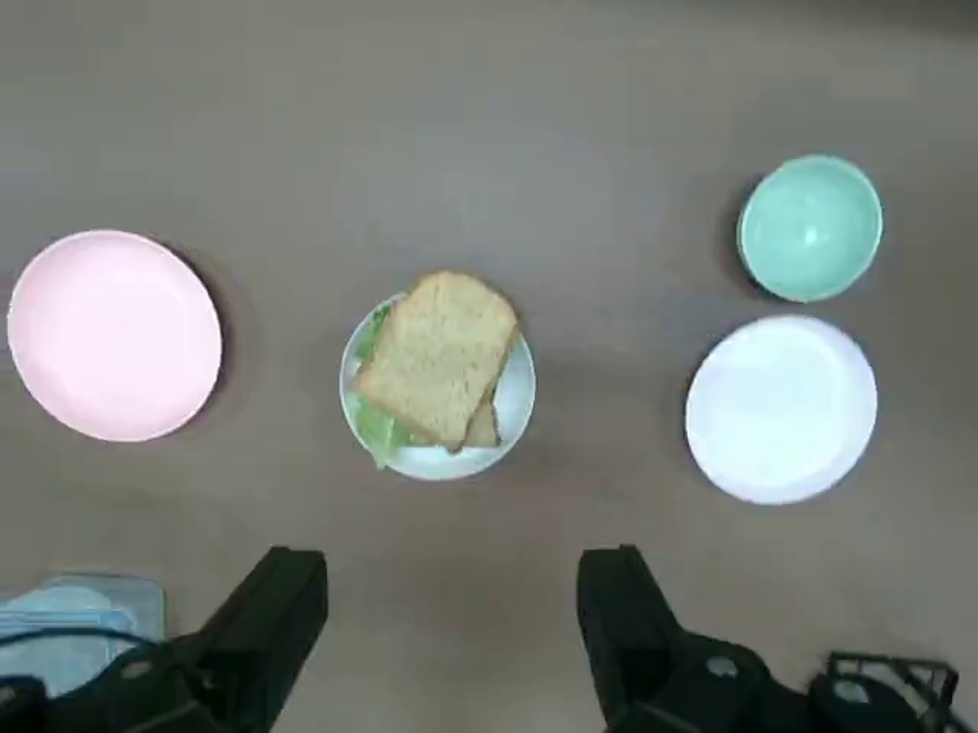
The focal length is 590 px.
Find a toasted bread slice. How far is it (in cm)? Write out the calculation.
Location: (436, 362)
Opposite edges: (403, 422), (478, 280)
Span in pixels = √((478 - 403)² + (422 - 280)²) = 161 px
True span ≈ 13.8 cm
Distance from the camera = focal length · true span / span in pixels = 590 · 13.8 / 161 = 50.6 cm
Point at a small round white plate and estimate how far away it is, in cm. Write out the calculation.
Location: (783, 396)
Opposite edges: (686, 410), (876, 410)
Span in pixels = 876 - 686 = 190 px
True span ≈ 18.1 cm
Distance from the camera = focal length · true span / span in pixels = 590 · 18.1 / 190 = 56.2 cm
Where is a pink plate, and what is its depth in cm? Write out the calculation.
Location: (113, 329)
Opposite edges: (114, 231), (114, 440)
Span in pixels = 440 - 231 = 209 px
True span ≈ 19.8 cm
Distance from the camera = focal length · true span / span in pixels = 590 · 19.8 / 209 = 55.9 cm
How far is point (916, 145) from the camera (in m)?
0.540
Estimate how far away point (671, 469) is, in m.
0.593
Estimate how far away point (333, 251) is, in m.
0.561
